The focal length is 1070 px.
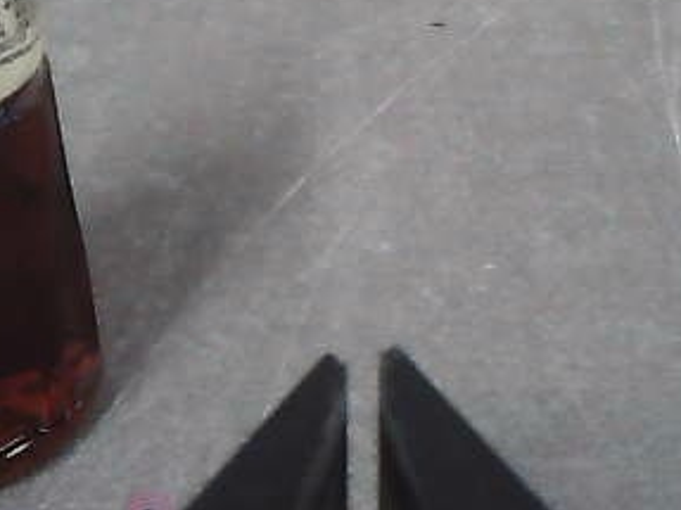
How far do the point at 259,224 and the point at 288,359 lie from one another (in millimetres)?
59

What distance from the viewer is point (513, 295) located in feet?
1.025

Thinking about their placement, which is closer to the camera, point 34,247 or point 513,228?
point 34,247

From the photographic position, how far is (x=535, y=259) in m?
0.325

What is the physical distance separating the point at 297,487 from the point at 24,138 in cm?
14.6

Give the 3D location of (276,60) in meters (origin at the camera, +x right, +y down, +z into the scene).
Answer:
(-0.025, -0.076, 0.415)

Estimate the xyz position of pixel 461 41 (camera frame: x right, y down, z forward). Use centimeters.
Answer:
(4.9, -8.7, 42.8)

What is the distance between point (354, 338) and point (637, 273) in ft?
0.290

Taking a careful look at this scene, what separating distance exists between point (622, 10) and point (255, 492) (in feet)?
1.314

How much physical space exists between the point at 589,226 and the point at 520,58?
107 mm

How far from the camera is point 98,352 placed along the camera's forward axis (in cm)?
27.7

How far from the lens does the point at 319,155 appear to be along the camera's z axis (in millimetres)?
366

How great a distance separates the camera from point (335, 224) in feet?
1.106

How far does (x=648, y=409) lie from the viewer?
0.280 meters

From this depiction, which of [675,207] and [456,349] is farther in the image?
[675,207]

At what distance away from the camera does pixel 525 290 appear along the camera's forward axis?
31.4cm

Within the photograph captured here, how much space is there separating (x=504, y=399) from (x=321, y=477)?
193 mm

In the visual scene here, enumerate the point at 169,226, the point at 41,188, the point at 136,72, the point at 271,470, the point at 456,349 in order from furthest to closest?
the point at 136,72
the point at 169,226
the point at 456,349
the point at 41,188
the point at 271,470

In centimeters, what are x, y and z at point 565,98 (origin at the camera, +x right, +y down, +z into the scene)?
(8.5, -5.9, 39.6)

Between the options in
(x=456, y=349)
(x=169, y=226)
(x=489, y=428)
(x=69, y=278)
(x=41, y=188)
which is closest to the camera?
(x=41, y=188)

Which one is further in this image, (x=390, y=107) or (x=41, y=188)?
(x=390, y=107)

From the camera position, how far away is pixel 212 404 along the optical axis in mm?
281

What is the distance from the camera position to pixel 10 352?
0.794 ft
